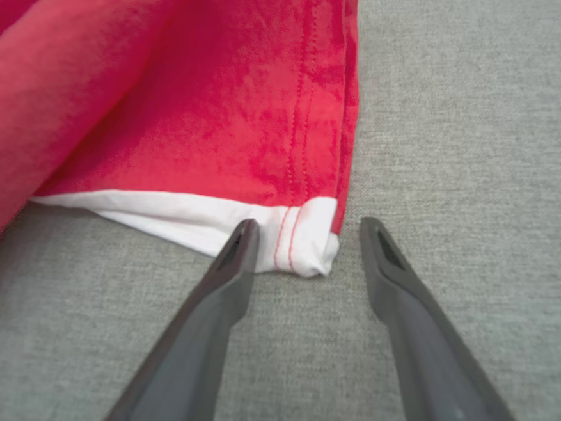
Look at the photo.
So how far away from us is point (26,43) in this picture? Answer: 9.4 centimetres.
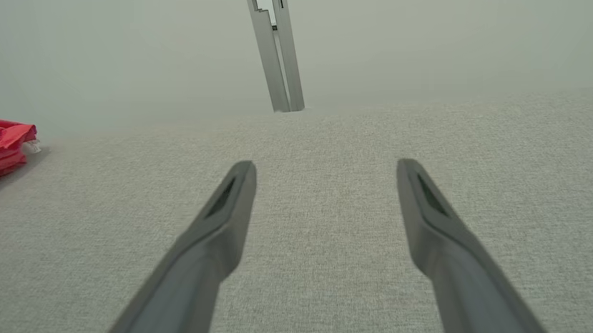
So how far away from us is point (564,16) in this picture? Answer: 62.3 centimetres.
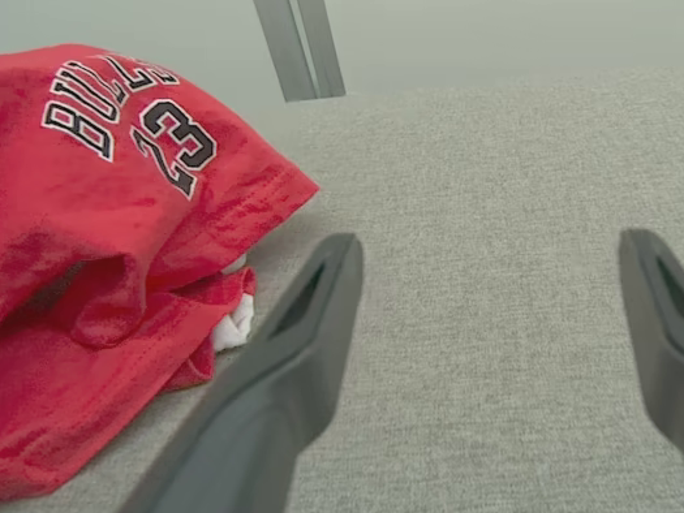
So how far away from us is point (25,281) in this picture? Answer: 22.2 centimetres.
